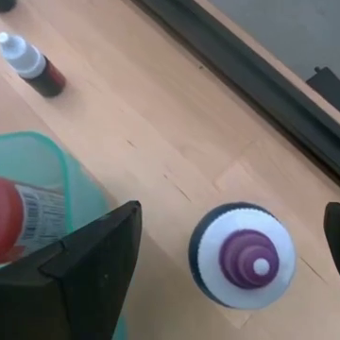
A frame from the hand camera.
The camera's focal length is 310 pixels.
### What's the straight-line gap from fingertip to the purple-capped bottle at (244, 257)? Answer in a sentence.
Right now, the purple-capped bottle at (244, 257) is 0.034 meters from the gripper tips.

